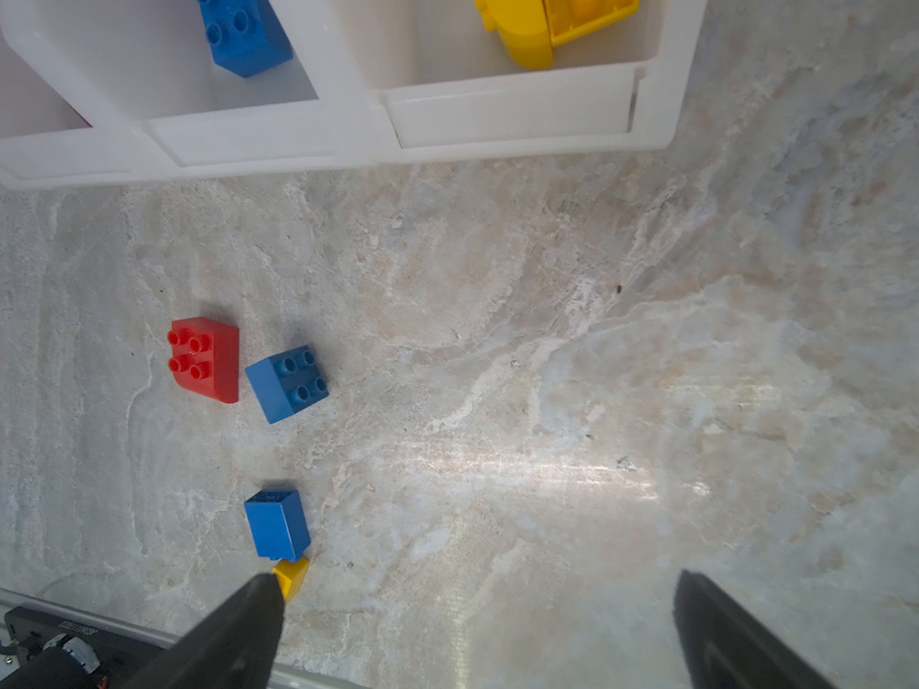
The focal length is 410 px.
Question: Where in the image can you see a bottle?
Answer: No bottle visible

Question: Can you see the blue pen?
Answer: Nope

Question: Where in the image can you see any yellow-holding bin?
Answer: (513, 107)

